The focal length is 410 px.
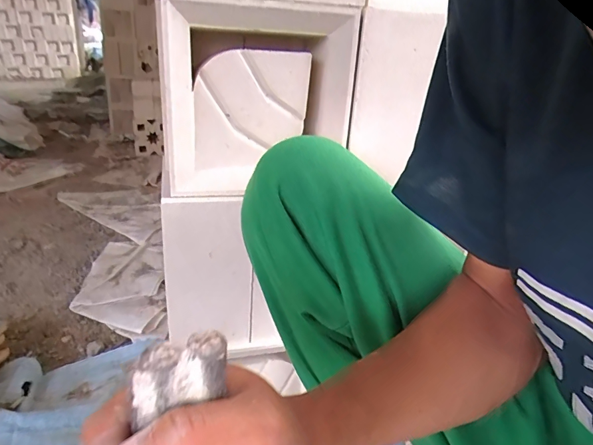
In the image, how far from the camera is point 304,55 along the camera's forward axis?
44.3cm

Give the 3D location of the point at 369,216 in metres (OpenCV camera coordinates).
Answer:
(0.064, -0.005, 0.363)

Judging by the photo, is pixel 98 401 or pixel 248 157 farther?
pixel 98 401

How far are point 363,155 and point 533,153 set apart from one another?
278 millimetres

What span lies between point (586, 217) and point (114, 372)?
29.79 inches

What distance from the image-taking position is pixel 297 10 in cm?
41.6

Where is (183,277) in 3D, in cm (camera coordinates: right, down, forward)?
(-13.0, 6.2, 47.0)

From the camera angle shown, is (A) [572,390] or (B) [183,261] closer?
(A) [572,390]

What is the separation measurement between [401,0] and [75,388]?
30.10 inches

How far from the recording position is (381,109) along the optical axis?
18.67 inches

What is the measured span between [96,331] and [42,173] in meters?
1.123

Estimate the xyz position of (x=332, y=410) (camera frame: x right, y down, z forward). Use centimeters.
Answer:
(1.9, 10.0, 22.1)

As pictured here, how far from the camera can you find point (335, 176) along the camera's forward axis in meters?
0.361

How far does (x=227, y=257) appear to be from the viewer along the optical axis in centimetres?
47.5

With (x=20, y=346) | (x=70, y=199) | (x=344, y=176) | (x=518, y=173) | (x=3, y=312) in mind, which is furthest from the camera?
(x=70, y=199)

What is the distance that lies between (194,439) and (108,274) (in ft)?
3.314

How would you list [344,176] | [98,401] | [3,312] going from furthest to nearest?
[3,312], [98,401], [344,176]

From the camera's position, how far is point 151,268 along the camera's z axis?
1.086 meters

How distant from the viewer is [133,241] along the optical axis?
1.233 m

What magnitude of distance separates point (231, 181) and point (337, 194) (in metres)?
0.159

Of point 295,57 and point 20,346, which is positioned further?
point 20,346

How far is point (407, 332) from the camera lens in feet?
0.975

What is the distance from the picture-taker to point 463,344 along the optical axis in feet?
0.945
